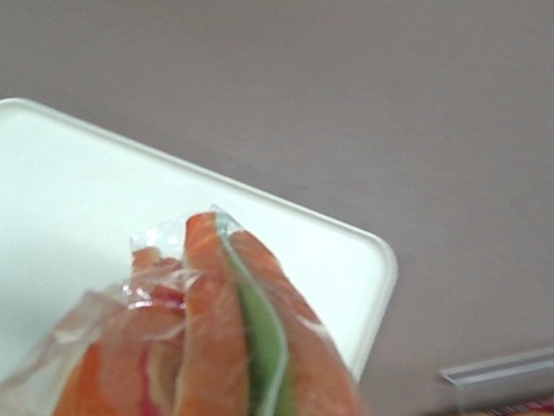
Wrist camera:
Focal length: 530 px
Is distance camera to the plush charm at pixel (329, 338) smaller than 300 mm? I'd need a view that shows the plush charm, and this one doesn't.
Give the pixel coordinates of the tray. (26, 258)
